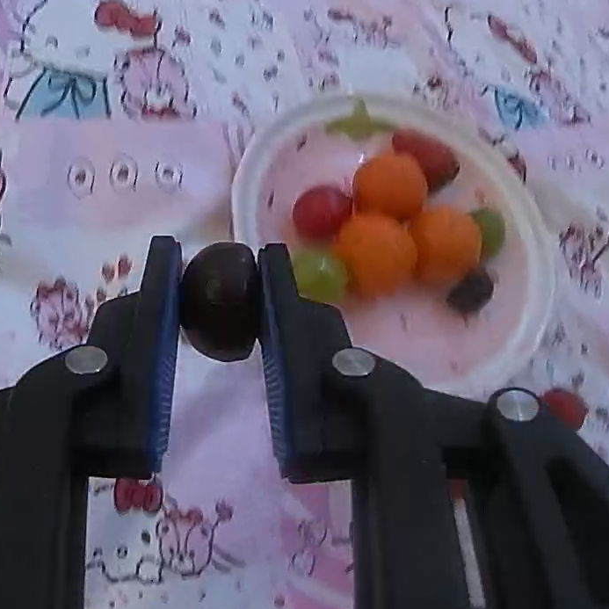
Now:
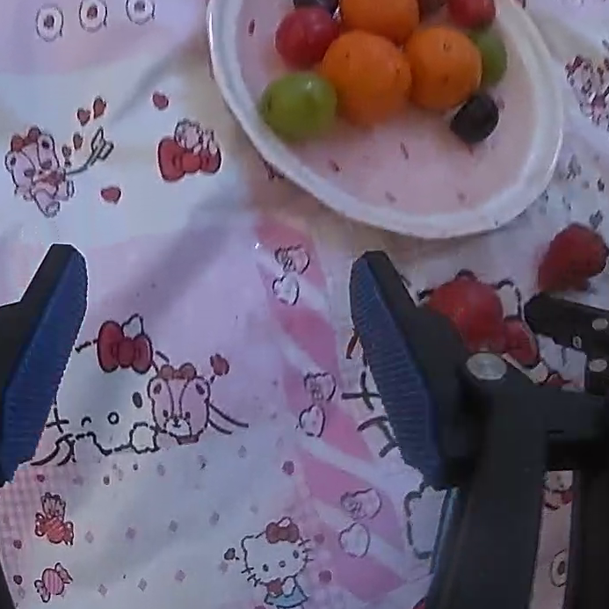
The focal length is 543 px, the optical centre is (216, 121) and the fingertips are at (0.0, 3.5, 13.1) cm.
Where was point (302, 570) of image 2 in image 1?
out of view
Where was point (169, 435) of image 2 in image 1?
[173, 569]
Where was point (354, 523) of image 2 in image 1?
out of view
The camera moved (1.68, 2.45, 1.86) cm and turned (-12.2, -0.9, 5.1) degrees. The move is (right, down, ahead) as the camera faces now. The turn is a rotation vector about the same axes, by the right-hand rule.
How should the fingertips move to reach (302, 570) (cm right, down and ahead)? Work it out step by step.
Same point in image 1: out of view, so can't triangulate
Depth ~ 13.3 cm
Right of the camera ~ 2.9 cm
Down from the camera ~ 15.0 cm
Offset = (right, down, depth) - fingertips = (2.9, 15.0, 13.3) - (0.0, 3.5, 13.1) = (2.9, 11.5, 0.2) cm
Would closing now pinch that exact spot? no
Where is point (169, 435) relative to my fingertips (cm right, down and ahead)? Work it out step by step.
Same point in image 1: (173, 569)
Lens distortion: too large to triangulate
Depth ~ 17.0 cm
Right of the camera ~ -1.7 cm
Down from the camera ~ 11.2 cm
Offset = (right, down, depth) - fingertips = (-1.7, 11.2, 17.0) - (0.0, 3.5, 13.1) = (-1.7, 7.7, 3.9) cm
Would closing now pinch that exact spot? no
